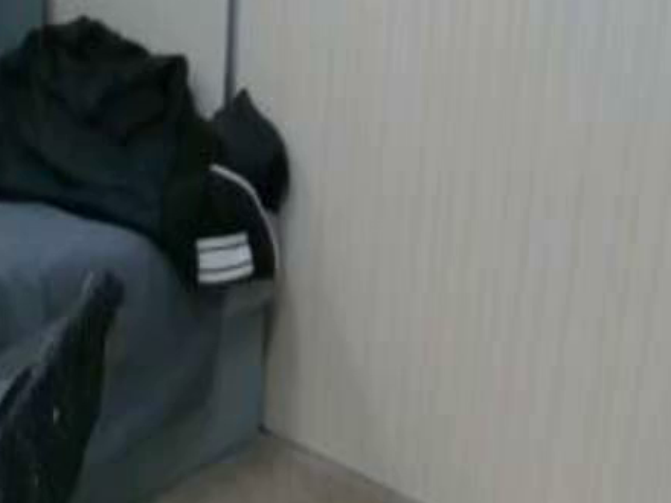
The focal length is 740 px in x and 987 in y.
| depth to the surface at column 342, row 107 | 105.2cm |
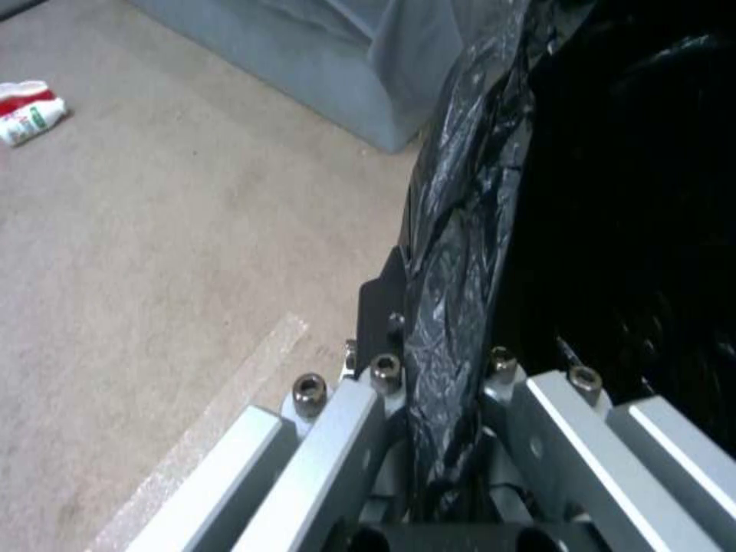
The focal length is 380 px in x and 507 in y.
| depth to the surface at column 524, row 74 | 11.9cm |
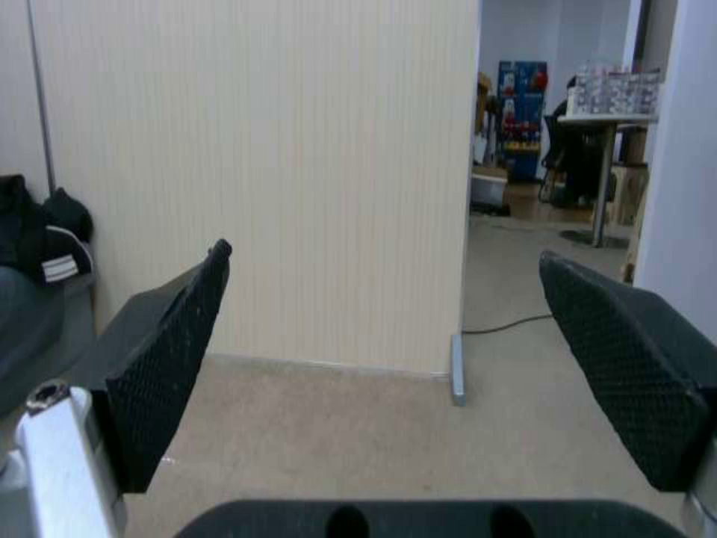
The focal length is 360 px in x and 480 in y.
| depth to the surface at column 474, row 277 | 193.8cm |
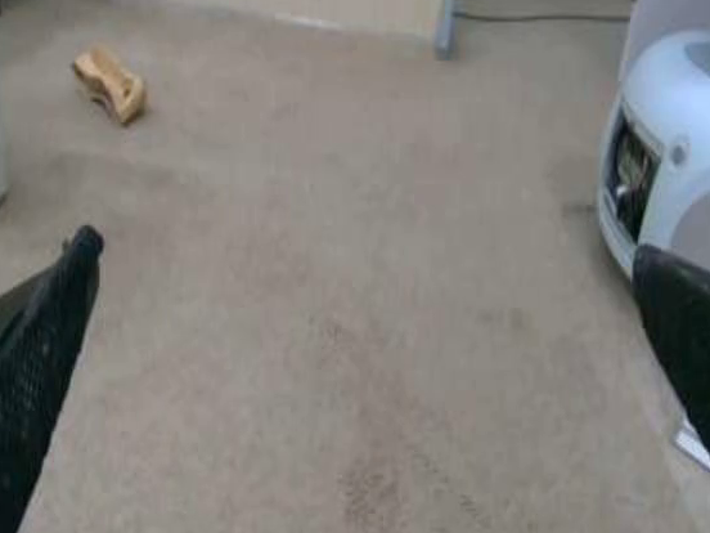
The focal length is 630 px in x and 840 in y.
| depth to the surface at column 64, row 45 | 137.9cm |
